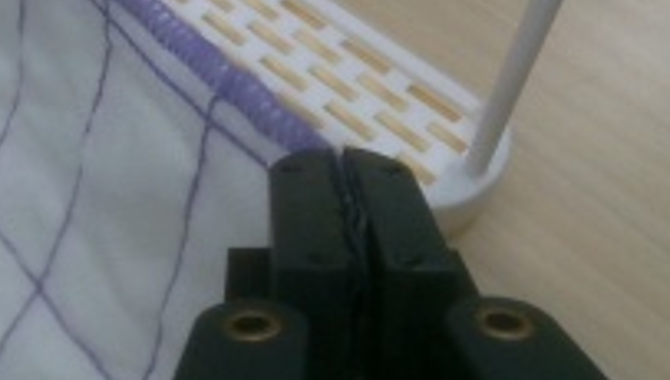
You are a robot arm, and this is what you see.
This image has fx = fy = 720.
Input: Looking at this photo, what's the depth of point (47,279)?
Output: 8.6in.
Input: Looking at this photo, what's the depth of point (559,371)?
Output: 2.5in.
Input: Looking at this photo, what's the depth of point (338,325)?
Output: 3.1in.
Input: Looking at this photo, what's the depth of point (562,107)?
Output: 11.0in.
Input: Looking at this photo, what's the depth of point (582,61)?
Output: 11.5in.
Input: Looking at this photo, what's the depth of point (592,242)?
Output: 9.8in.
